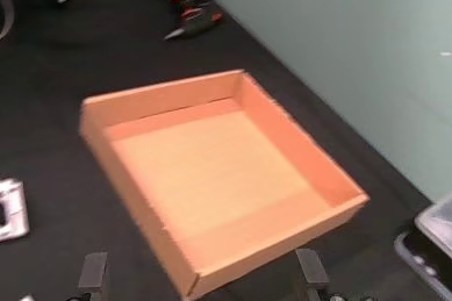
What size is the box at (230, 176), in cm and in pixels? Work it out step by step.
Physical size ≈ 20.5 cm
Opposite edges: (173, 81), (278, 256)
Size in pixels = sqrt((278 - 173)^2 + (256 - 81)^2) = 204 px
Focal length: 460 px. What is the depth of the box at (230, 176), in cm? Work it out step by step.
Depth = focal length * physical size / size in pixels = 460 * 20.5 / 204 = 46.2 cm
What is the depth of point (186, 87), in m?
0.501
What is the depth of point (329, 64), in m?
0.919
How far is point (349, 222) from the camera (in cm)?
45.4
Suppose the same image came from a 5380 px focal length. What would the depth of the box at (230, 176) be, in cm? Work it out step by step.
Depth = focal length * physical size / size in pixels = 5380 * 20.5 / 204 = 540.6 cm
